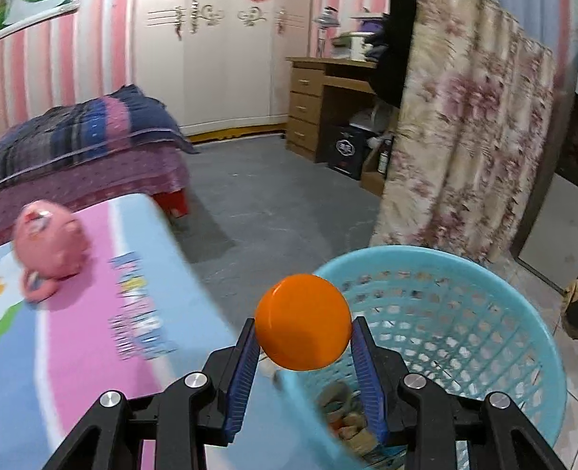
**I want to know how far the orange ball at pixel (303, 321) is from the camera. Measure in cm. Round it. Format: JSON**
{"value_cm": 11}

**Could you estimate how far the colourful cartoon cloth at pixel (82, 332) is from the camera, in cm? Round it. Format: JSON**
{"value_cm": 19}

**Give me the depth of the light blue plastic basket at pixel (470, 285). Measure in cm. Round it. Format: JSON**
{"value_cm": 27}

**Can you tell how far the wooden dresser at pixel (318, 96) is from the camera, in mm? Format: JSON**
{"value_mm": 1772}

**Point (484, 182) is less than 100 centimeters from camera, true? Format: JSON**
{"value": true}

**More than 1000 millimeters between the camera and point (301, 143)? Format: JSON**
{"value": true}

